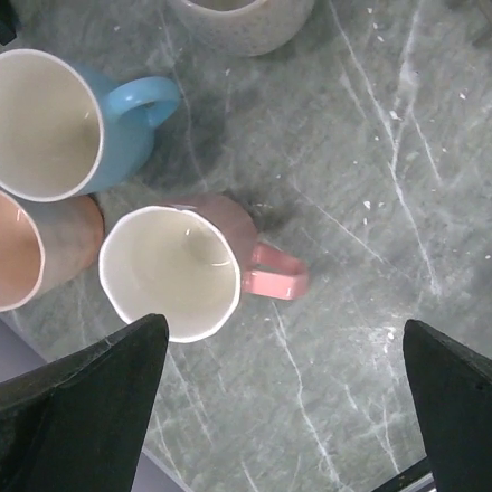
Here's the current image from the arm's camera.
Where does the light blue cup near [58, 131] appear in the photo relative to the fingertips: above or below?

above

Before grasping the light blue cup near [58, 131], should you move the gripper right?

no

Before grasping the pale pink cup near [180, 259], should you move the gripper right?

no

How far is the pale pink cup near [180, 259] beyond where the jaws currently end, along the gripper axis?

15.3 centimetres

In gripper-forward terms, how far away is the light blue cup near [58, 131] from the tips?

19.9 centimetres

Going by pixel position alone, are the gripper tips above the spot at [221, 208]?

no

